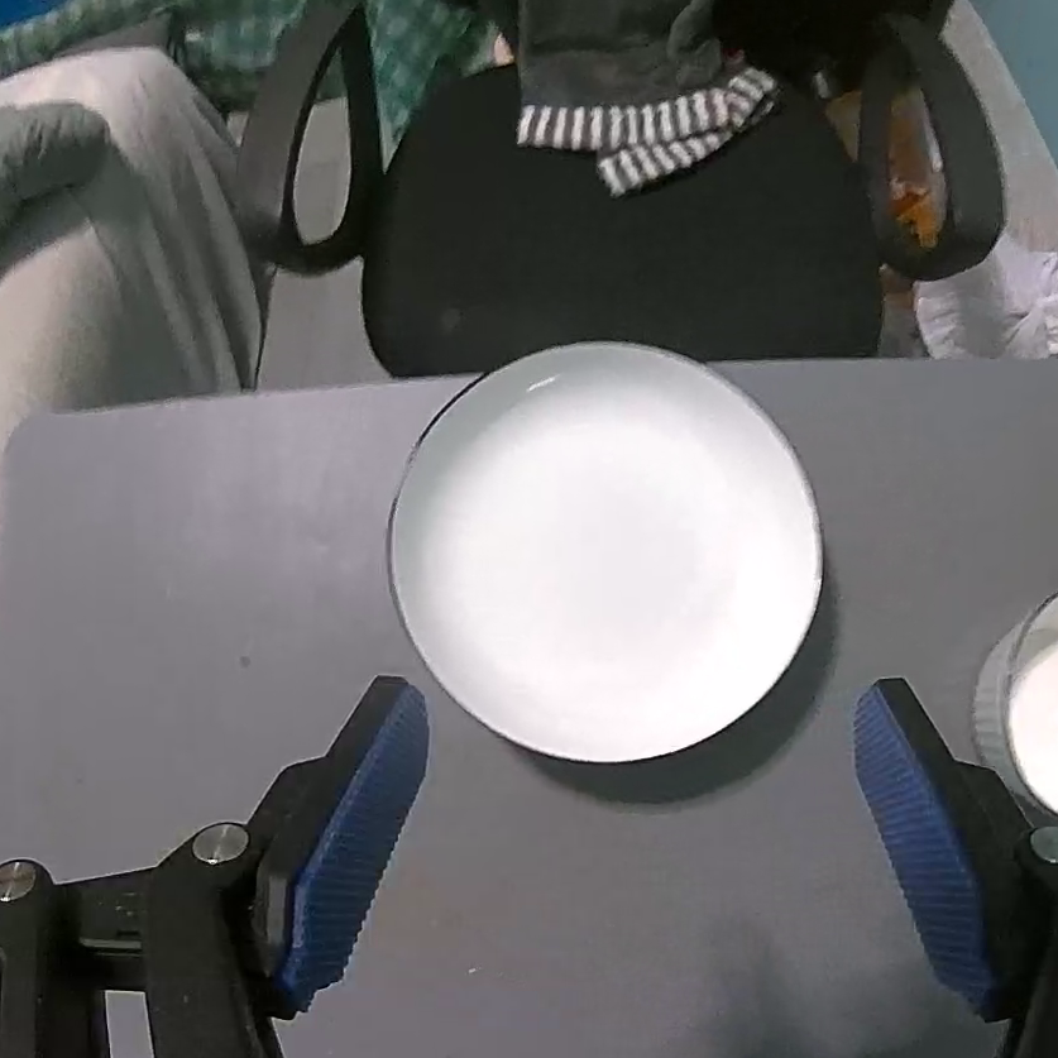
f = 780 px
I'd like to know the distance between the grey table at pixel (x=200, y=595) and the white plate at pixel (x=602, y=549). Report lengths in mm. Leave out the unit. 203
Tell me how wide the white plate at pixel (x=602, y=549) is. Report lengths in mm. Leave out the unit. 176
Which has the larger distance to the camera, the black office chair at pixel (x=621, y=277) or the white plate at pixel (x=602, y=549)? black office chair
